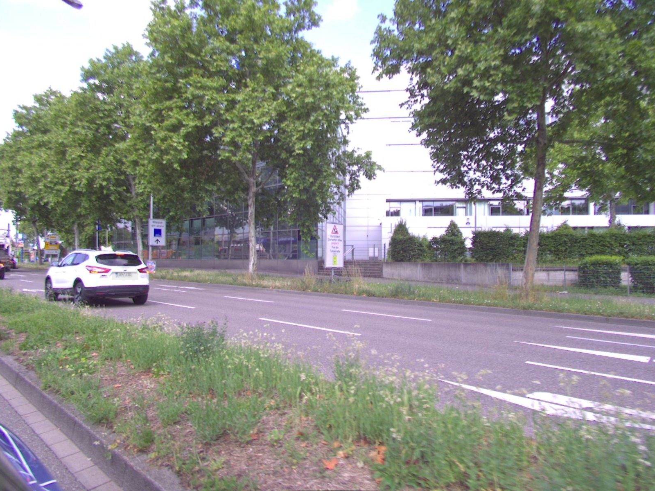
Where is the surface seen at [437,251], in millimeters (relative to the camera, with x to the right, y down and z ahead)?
(6859, 337, 25343)

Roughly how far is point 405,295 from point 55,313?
393 inches

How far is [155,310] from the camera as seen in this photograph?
11598mm

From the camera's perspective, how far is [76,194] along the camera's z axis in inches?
1145

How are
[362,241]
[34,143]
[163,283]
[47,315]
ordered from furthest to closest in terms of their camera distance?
[34,143] → [362,241] → [163,283] → [47,315]

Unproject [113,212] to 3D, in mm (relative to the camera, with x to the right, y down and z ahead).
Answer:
(-18225, -2747, 35303)

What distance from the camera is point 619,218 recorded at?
4488 centimetres

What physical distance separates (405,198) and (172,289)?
46.7 meters

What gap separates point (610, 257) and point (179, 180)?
76.7 feet

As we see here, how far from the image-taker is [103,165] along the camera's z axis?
28.5 metres

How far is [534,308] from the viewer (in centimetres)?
1130

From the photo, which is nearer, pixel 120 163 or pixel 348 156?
pixel 348 156

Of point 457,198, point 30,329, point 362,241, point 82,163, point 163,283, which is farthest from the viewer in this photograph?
point 457,198

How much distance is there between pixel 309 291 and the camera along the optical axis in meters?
17.7

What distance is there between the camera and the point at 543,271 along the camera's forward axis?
68.3 ft

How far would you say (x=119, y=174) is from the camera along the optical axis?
93.4 ft

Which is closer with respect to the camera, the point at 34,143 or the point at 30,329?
the point at 30,329

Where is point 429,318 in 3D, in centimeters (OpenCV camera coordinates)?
(266, 185, 1054)

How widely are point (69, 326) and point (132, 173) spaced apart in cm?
3033

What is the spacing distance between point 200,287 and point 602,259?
2214 centimetres

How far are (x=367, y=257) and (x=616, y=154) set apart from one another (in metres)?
22.1

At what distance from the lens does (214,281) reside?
962 inches

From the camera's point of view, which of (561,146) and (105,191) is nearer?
(561,146)
